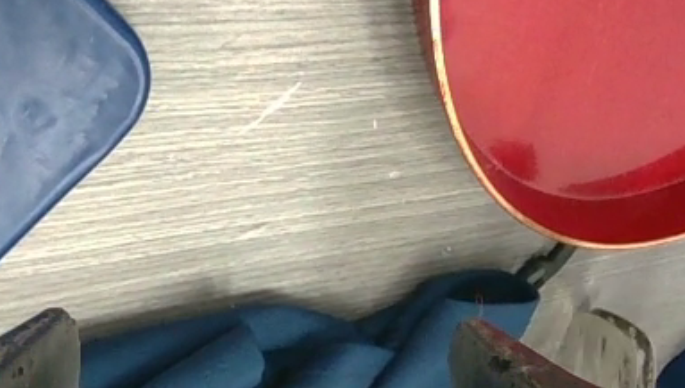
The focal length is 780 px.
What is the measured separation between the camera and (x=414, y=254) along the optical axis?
32.2 cm

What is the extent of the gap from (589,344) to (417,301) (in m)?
0.148

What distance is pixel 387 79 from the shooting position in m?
0.270

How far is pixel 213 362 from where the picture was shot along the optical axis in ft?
0.861

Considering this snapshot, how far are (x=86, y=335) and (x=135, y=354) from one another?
0.020 m

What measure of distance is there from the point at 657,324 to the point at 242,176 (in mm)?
292

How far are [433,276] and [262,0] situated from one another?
151mm

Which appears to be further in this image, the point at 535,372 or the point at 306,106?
the point at 306,106

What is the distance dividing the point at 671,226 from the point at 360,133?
0.540ft

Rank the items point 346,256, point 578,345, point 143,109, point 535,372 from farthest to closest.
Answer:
point 578,345 > point 346,256 > point 143,109 > point 535,372

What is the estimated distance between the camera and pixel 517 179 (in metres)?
0.321

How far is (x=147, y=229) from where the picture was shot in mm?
254

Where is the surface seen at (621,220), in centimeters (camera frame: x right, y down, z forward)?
(12.0, 1.2, 34.8)

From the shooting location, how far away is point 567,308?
395 mm

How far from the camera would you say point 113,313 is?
264 mm

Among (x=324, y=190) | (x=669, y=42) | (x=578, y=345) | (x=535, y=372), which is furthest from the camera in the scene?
(x=578, y=345)

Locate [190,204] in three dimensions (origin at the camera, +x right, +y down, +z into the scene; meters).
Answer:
(-0.051, 0.004, 0.257)

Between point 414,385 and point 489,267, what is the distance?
0.067 metres

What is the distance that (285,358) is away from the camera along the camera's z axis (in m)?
0.291

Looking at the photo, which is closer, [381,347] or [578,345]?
[381,347]

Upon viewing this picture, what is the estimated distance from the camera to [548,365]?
116mm

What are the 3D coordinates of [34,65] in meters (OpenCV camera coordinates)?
(-0.082, -0.034, 0.200)

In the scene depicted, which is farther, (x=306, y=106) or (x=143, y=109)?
(x=306, y=106)
